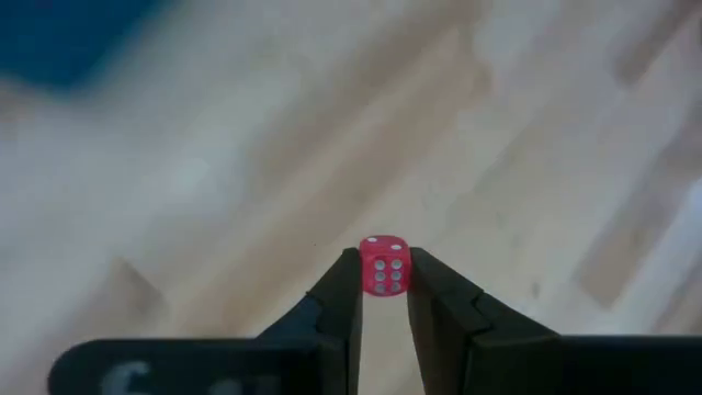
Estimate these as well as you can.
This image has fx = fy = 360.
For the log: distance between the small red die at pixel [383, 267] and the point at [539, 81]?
approximately 0.235m
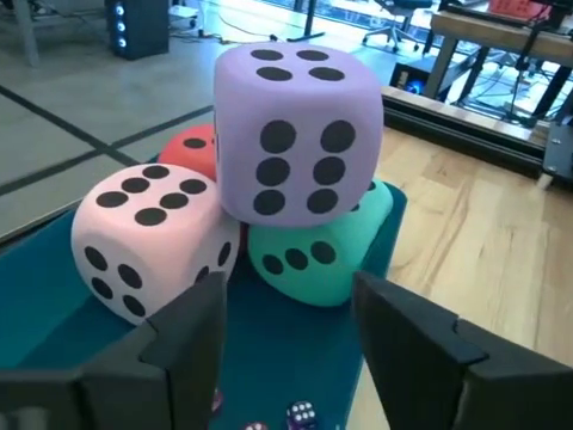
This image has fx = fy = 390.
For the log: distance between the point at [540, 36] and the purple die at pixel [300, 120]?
approximately 1.626m
